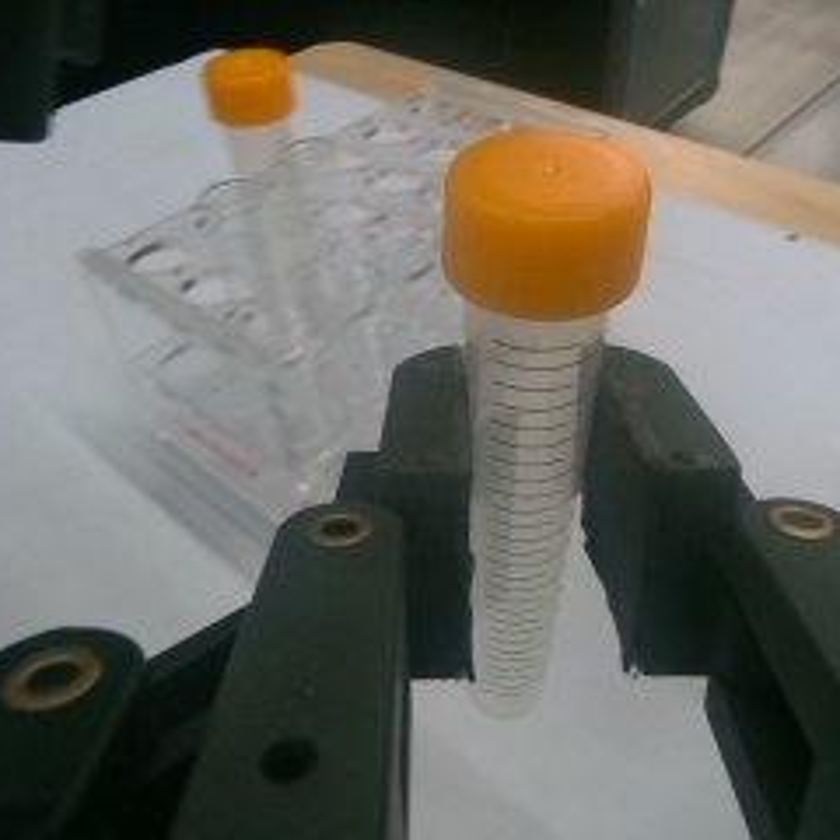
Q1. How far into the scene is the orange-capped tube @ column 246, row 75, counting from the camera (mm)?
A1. roughly 175 mm

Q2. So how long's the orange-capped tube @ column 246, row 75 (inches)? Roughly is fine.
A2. roughly 1 in

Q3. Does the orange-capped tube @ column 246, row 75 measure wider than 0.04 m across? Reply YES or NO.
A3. NO

